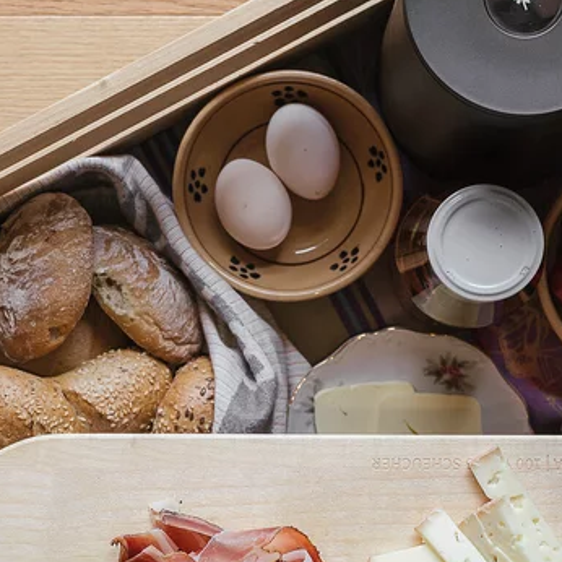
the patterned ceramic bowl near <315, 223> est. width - 0.136 meters
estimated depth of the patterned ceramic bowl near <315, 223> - 0.873 meters
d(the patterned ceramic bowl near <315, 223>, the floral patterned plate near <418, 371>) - 0.109 meters
